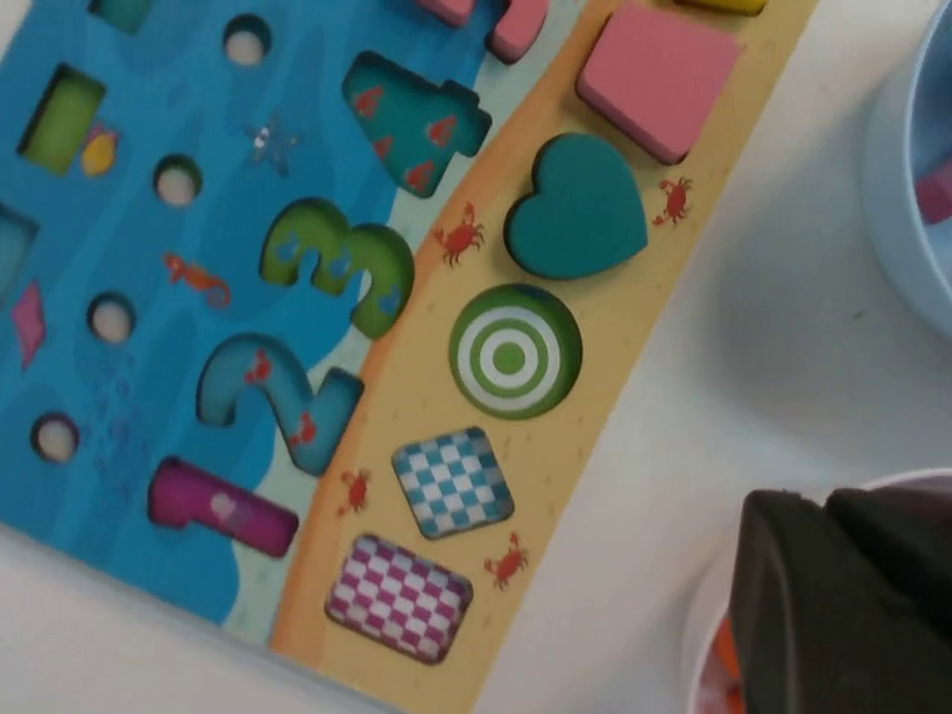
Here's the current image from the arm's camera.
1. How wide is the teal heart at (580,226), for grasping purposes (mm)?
Approximately 35 mm.
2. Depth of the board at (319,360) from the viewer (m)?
Approximately 0.234 m.
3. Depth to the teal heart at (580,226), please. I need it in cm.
Approximately 23.1 cm.
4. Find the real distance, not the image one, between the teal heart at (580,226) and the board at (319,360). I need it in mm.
Approximately 76 mm.
